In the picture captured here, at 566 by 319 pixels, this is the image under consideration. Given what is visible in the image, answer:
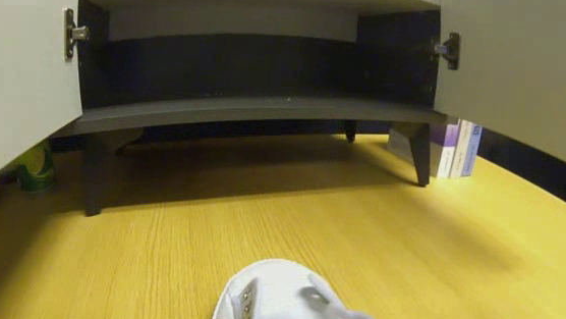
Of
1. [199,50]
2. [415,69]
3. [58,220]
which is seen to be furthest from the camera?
[199,50]

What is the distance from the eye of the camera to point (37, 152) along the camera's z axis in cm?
37.0

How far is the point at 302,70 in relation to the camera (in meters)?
0.646

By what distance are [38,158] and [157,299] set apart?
1.068 feet

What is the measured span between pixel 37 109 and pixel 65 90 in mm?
69

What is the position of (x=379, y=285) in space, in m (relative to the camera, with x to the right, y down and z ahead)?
(0.085, 0.118, 0.249)

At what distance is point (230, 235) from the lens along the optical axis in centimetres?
31.3

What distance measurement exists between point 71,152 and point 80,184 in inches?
7.96

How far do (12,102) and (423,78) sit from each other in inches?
19.74

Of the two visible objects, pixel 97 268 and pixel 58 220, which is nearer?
pixel 97 268

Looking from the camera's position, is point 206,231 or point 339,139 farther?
point 339,139

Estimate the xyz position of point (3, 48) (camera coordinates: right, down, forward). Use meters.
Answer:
(-0.166, -0.090, 0.136)

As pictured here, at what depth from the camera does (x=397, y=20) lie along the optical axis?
50.1cm

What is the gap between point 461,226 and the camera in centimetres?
35.8

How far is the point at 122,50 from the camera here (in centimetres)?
52.9

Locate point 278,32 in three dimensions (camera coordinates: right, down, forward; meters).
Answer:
(-0.003, -0.290, 0.607)

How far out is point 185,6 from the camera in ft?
1.755

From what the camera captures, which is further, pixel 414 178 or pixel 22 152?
pixel 414 178

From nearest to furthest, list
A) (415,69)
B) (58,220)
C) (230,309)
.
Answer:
1. (230,309)
2. (58,220)
3. (415,69)

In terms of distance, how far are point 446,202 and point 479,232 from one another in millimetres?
84

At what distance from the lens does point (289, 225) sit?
0.339 m

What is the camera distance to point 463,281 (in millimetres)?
256

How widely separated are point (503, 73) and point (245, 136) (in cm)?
50.2
